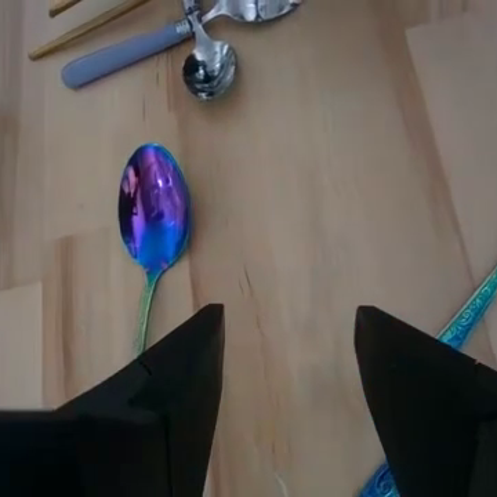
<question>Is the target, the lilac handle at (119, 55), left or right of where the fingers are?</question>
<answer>Left.</answer>
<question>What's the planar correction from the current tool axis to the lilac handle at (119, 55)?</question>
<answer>Left 9.8 cm, up 7.7 cm.</answer>
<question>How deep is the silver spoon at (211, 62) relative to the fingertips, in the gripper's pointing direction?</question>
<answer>18.5 cm.</answer>
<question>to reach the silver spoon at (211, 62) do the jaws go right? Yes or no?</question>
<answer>No.</answer>
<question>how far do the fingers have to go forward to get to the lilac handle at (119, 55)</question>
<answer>21.5 cm.</answer>
